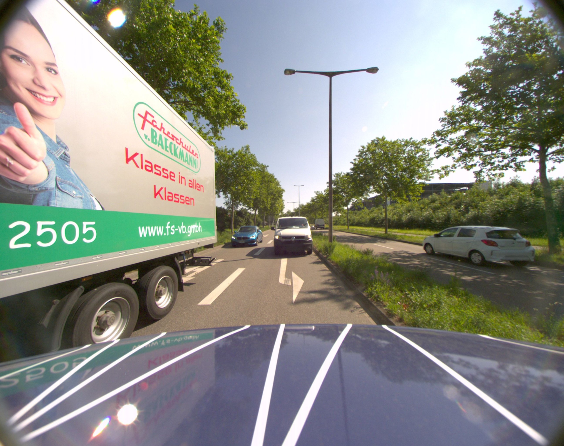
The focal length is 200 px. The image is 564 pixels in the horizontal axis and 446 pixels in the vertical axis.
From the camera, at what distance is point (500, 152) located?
10856mm

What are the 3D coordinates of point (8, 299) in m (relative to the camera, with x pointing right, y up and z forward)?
(-1.98, -0.54, 1.43)

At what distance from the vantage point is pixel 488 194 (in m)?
25.2

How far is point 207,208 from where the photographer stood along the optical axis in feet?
16.5

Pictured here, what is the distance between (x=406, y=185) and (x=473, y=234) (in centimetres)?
1246

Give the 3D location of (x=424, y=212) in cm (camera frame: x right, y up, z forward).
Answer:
(2333, 206, 3267)

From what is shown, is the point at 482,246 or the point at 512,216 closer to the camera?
the point at 482,246

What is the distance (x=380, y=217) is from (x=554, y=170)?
38.2 metres

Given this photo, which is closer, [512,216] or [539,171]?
[539,171]

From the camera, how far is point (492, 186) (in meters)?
28.8

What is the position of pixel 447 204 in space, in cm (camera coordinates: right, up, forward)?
(2742, 341, 3302)

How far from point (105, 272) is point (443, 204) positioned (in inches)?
1733

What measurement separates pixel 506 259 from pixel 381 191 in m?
17.0

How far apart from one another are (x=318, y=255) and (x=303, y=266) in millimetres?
1911

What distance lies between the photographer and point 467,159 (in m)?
12.0

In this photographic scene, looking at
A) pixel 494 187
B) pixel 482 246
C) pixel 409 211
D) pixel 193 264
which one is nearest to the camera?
pixel 193 264

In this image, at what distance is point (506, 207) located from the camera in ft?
66.6

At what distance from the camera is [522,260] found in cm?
586

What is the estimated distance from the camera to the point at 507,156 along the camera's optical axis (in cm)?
1135

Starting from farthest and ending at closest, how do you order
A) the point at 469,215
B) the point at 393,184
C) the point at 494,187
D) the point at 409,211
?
the point at 409,211
the point at 494,187
the point at 469,215
the point at 393,184

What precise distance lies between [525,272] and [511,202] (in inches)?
898

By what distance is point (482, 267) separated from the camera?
767 centimetres

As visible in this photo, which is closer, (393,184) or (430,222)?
(393,184)
